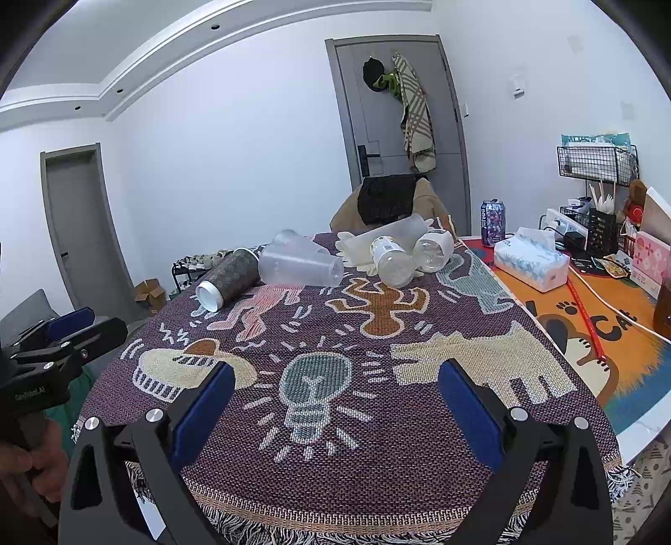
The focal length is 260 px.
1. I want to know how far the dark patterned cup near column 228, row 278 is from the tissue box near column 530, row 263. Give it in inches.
22 inches
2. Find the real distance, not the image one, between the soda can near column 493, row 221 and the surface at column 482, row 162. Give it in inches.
48 inches
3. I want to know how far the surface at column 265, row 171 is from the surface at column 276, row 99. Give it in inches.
23 inches
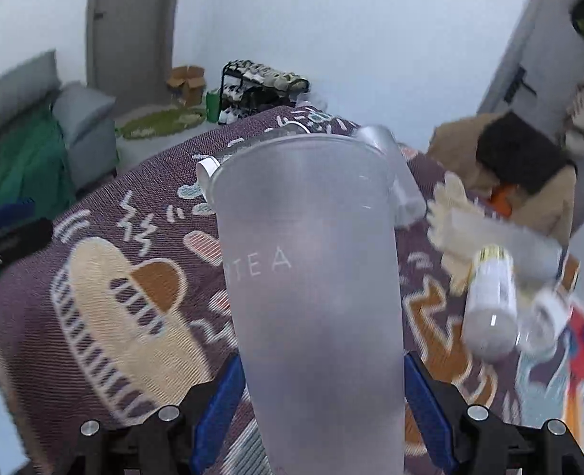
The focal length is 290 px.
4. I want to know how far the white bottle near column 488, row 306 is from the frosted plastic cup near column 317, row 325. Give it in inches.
9 inches
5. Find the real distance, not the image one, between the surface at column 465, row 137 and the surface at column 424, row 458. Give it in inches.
38 inches
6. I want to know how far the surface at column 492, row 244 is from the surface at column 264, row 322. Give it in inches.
14 inches
